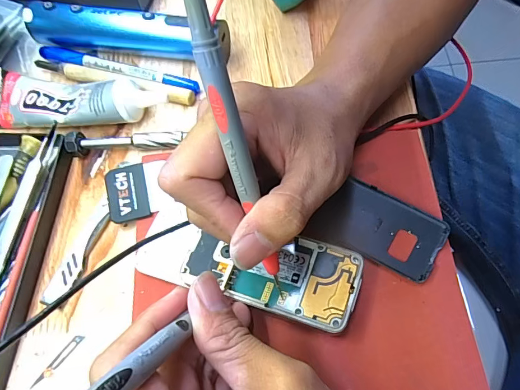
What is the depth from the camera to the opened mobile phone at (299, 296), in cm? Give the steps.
Edge pixels: (196, 244), (357, 298)
Actual size across the view ≈ 9.6 cm
Size in pixels = √((357 − 196)² + (298 − 244)²) = 170 px
Focal length ≈ 370 px
Distance from the camera = focal length × actual size ÷ size in pixels = 370 × 9.6 ÷ 170 = 20.9 cm
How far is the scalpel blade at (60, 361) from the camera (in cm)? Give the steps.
Edge pixels: (81, 335), (33, 388)
Actual size across the view ≈ 4.1 cm
Size in pixels = √((81 − 33)² + (388 − 335)²) = 72 px
Distance from the camera = focal length × actual size ÷ size in pixels = 370 × 4.1 ÷ 72 = 21.1 cm
